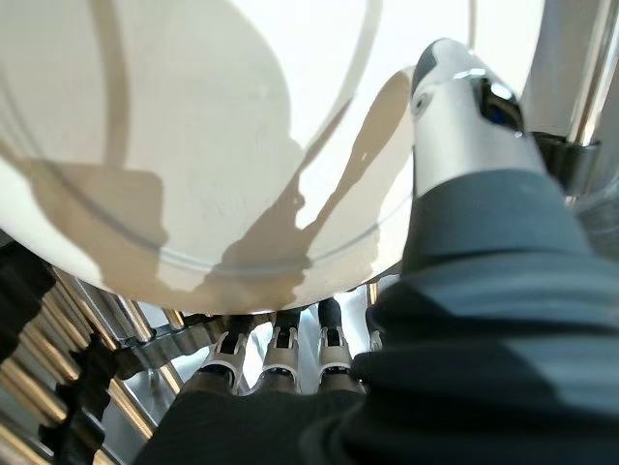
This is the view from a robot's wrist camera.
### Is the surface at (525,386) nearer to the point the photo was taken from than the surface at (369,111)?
Yep.

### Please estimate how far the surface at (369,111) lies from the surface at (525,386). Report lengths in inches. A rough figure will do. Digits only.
4

